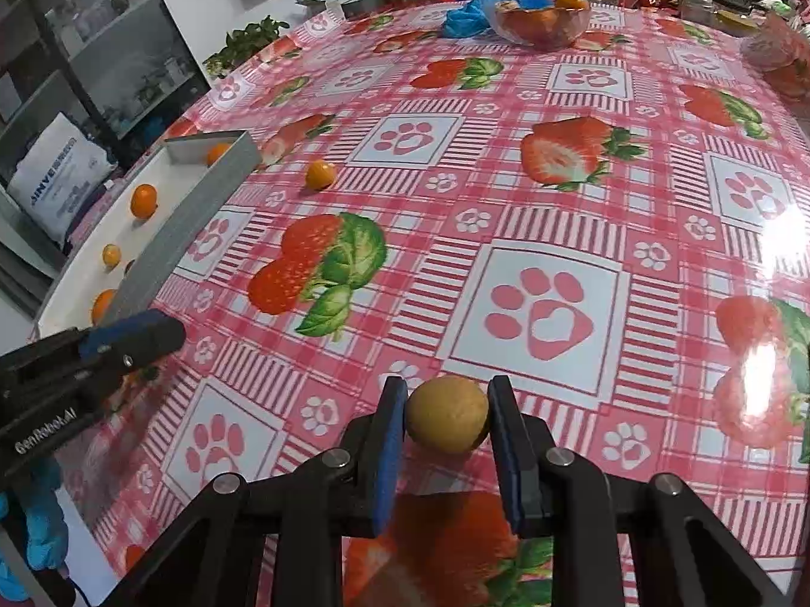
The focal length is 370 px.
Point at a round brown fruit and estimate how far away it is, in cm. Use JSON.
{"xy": [446, 414], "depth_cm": 10.1}
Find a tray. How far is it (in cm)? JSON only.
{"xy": [193, 190], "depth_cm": 23.8}
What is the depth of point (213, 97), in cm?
40.8
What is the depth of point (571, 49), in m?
0.316
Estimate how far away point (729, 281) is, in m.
0.145
